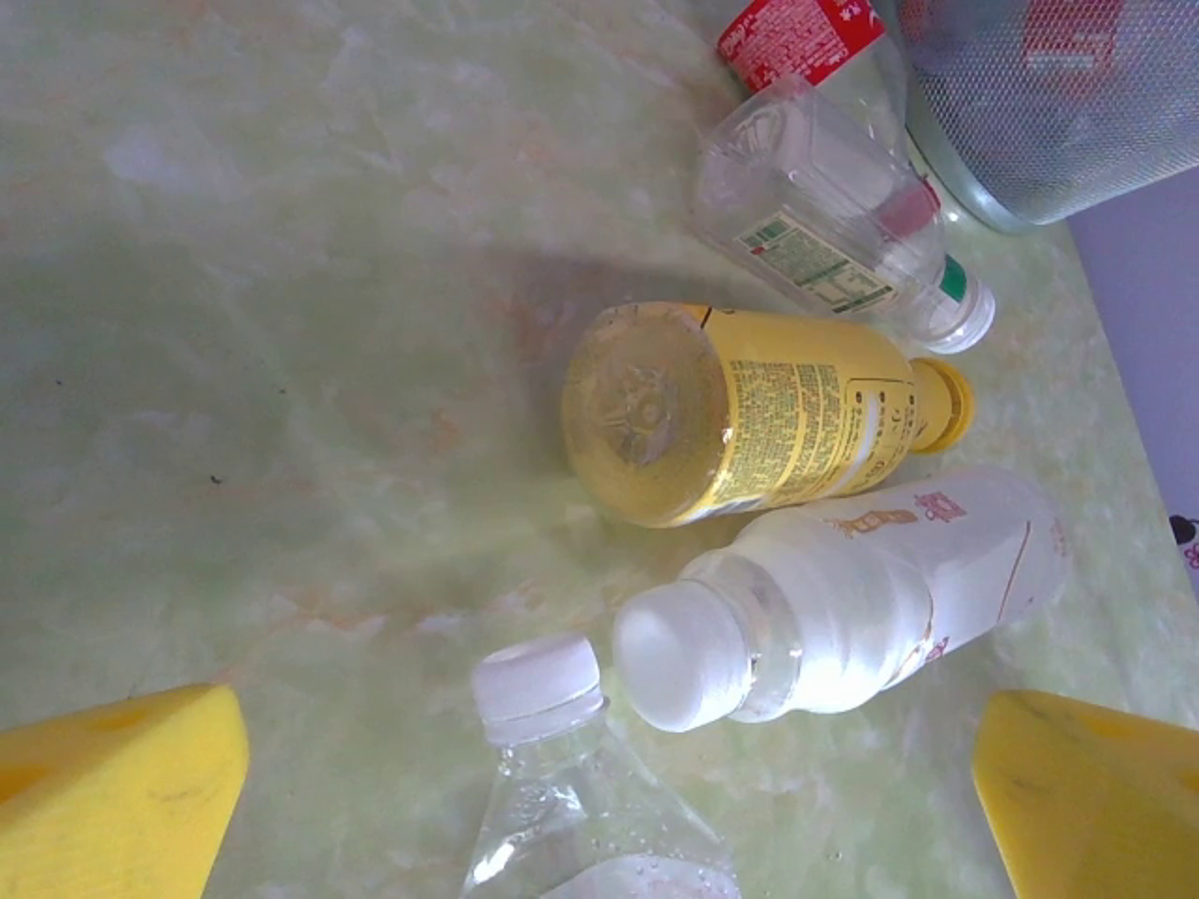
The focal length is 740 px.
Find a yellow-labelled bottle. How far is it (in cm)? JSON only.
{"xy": [701, 411], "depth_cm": 19.2}
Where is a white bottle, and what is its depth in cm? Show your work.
Position in the image: (834, 598)
Edges: (818, 503), (862, 702)
Span in the image = sqrt((862 - 818)^2 + (702 - 503)^2) = 204 px
Real span: about 6.3 cm
Depth = focal length * real span / span in the image = 740 * 6.3 / 204 = 22.9 cm
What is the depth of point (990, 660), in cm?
36.5
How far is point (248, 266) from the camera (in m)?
0.204
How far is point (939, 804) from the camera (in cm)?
31.5
